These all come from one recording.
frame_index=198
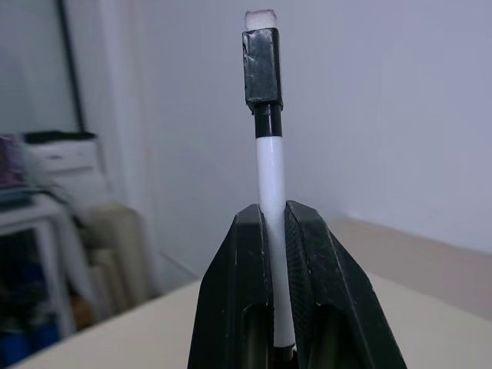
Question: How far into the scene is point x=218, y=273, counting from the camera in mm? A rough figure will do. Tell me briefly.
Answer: Close to 68 mm.

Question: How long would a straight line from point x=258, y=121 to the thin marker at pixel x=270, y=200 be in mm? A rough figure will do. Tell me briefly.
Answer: Roughly 27 mm.

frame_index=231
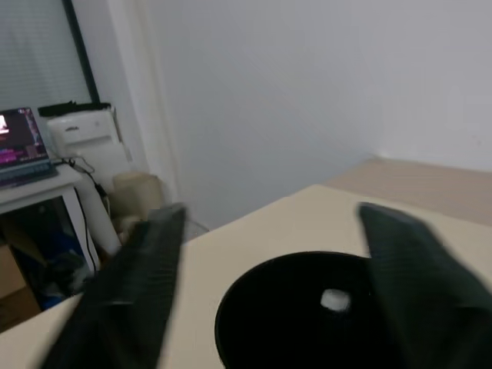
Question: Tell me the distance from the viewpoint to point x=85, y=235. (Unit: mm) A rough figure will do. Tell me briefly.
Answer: Maybe 1043 mm.

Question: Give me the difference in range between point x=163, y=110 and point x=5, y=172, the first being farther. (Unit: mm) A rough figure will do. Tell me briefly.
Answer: Around 212 mm deeper.

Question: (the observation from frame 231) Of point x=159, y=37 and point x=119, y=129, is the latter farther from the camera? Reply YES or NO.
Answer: YES.

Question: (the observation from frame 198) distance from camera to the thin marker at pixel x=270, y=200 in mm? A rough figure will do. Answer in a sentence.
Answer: Its depth is about 95 mm.

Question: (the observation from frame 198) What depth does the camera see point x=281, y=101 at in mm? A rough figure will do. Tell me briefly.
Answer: 101 mm or so.

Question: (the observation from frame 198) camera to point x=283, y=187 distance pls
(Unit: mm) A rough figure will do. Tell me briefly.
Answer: Somewhere near 98 mm.

